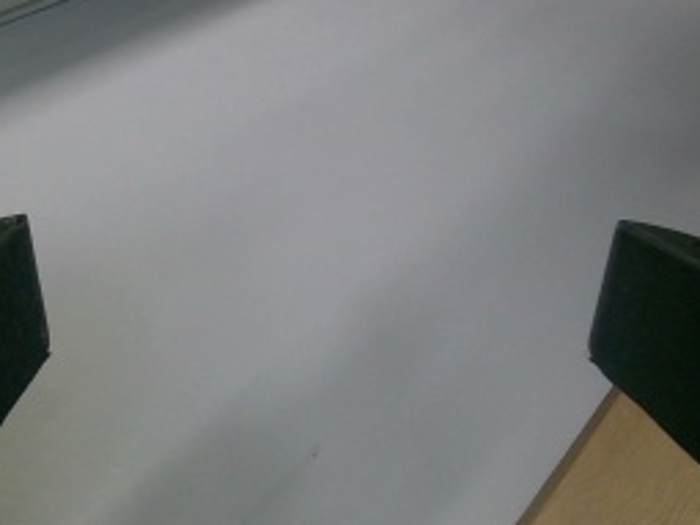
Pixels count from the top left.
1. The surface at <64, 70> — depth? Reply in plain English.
The camera is 213 mm from the surface at <64, 70>.
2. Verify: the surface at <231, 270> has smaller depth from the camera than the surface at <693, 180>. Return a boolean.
true
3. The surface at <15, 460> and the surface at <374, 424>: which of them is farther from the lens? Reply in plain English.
That's the surface at <374, 424>.
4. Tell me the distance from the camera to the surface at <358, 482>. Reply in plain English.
Depth: 144 mm.
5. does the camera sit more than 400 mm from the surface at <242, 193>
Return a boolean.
false
